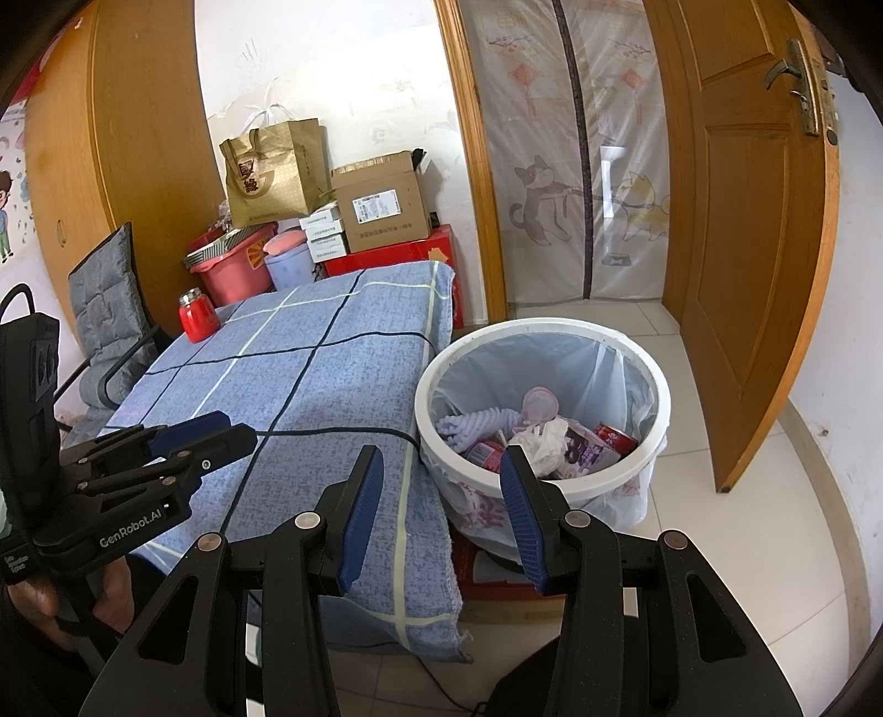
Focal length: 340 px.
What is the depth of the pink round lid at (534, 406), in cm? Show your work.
Real span ≈ 4.7 cm
Endpoints: (521, 410), (557, 400)
Span in the image = √((557 - 521)² + (410 - 400)²) = 37 px
Distance = focal length · real span / span in the image = 340 · 4.7 / 37 = 43.2 cm
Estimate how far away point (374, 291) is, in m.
0.532
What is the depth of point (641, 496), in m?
0.251
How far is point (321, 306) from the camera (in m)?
0.563
